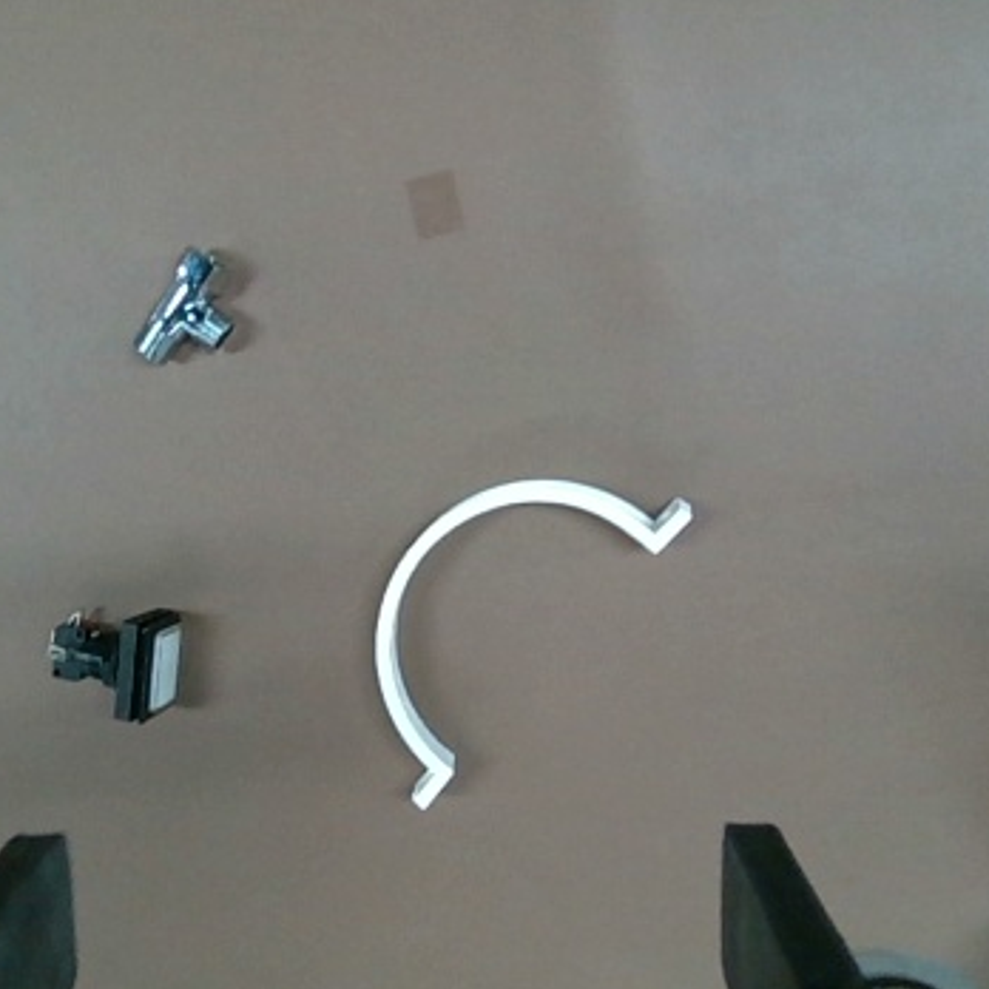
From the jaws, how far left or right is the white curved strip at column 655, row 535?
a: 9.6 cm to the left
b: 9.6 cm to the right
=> b
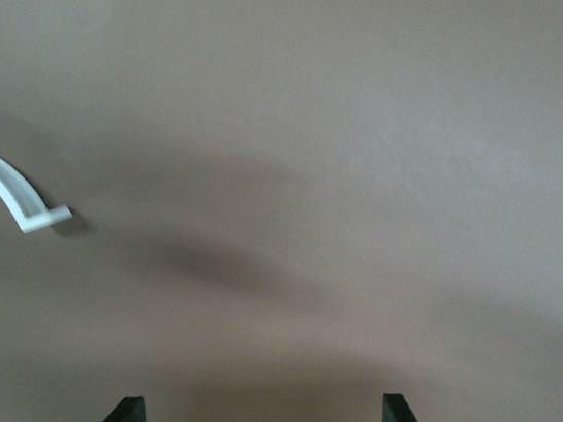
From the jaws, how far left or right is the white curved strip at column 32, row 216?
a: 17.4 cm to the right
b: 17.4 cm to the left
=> b
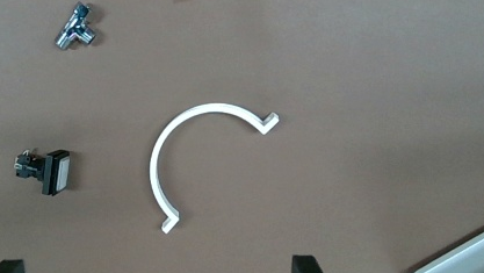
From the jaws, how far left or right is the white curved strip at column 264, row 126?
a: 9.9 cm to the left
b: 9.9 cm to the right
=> b
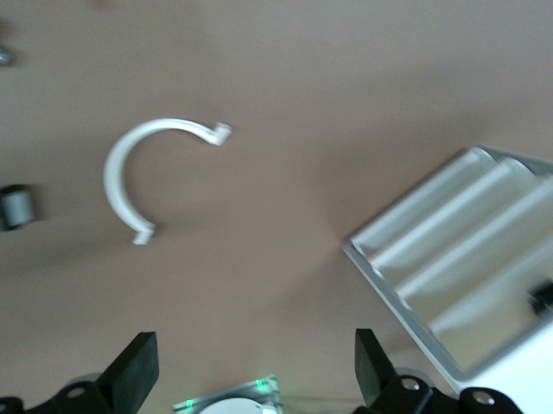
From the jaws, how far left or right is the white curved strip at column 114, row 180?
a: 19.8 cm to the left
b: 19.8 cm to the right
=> a
